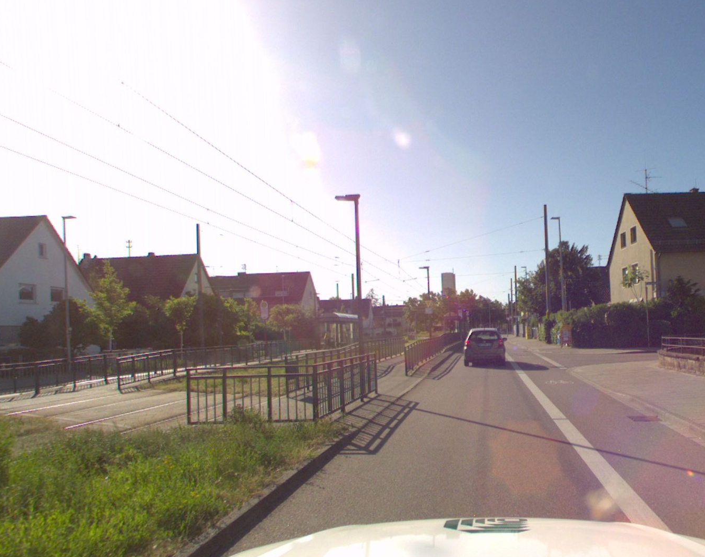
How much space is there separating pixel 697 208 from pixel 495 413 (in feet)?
104

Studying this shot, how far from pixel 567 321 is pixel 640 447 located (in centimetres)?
2709

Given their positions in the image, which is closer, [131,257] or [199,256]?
[199,256]

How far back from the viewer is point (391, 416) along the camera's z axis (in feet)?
29.1

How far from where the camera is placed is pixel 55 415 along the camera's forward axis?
12.4 m

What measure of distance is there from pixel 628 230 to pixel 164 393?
1227 inches

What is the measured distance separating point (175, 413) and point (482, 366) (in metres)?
11.7

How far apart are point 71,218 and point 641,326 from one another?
3260 cm

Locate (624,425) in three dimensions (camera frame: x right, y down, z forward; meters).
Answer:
(4.09, 2.18, 6.83)

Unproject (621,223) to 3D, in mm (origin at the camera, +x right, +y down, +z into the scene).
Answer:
(20095, -4260, 34992)

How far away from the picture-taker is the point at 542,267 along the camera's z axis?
46993mm

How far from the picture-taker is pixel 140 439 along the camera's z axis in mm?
7145

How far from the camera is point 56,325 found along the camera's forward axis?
34.3 meters

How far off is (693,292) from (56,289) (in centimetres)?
4182

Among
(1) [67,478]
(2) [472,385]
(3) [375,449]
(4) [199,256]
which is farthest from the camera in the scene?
(4) [199,256]

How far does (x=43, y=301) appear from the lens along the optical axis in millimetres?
38876

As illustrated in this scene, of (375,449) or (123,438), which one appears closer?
(375,449)

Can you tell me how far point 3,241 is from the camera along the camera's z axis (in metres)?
37.8

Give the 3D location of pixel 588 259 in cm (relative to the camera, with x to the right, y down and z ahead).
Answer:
(2256, -200, 4500)

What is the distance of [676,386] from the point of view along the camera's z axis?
9731 millimetres

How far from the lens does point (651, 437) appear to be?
601cm

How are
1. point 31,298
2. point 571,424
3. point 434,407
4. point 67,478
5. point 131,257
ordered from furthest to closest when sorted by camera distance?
point 131,257 > point 31,298 > point 434,407 > point 571,424 > point 67,478

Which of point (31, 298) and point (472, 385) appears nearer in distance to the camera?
point (472, 385)
